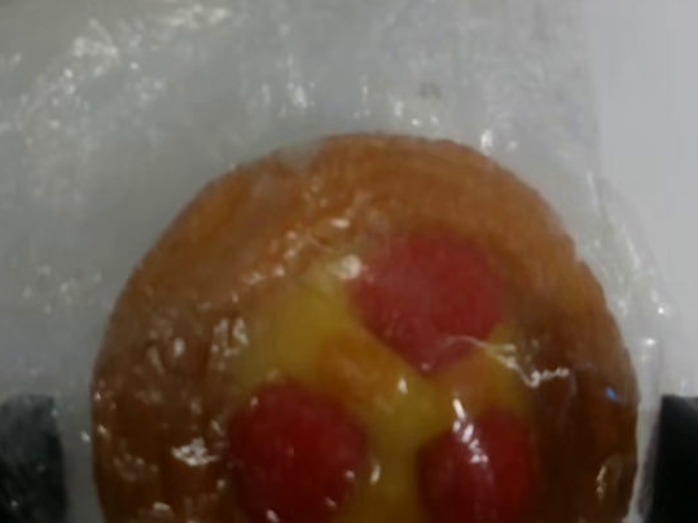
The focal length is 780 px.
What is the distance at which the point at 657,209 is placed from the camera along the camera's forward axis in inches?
5.54

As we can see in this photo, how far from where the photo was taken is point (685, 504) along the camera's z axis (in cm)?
11.3

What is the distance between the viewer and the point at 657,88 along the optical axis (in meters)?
0.144

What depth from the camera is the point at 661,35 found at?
145 millimetres

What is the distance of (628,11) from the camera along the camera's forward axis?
146mm

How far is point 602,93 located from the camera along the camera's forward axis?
0.143 meters

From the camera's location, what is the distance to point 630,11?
0.477 ft

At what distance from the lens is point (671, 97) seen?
0.144 metres

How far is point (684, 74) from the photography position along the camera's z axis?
14.4 centimetres
